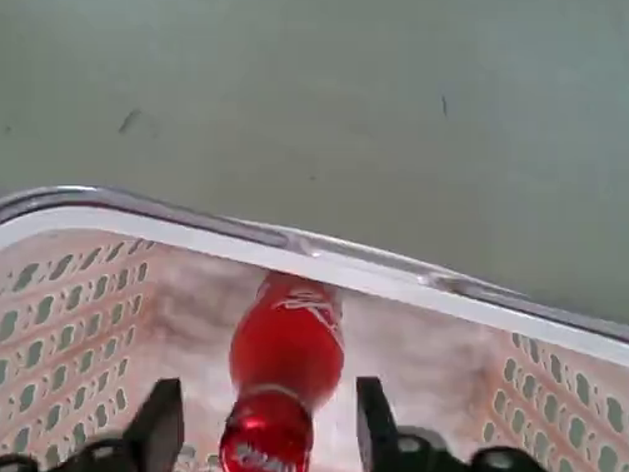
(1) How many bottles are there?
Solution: There is one bottle.
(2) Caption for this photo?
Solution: Red bottle in a plastic basket
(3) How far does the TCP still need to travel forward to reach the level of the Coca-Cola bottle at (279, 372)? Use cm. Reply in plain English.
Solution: Along where the gripper points, the separation between its tips and the Coca-Cola bottle at (279, 372) is 2.3 centimetres.
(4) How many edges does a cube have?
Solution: Twelve edges
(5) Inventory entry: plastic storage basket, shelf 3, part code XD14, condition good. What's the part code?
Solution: XD14
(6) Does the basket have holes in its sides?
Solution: Yes, it does.
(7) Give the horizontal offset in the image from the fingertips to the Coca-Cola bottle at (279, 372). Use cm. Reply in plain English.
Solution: To line the gripper up with the Coca-Cola bottle at (279, 372), it needs to move 0.1 centimetres right.
